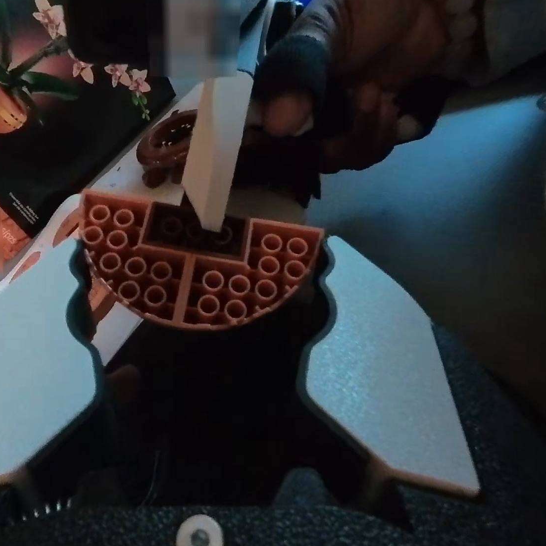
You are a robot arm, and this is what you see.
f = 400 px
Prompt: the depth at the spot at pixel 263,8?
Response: It's 15.2 cm away.

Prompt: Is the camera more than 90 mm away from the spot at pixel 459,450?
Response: no

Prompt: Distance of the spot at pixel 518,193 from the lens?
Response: The camera is 22.2 cm from the spot at pixel 518,193.

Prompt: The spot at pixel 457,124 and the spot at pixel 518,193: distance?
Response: About 7.2 cm.

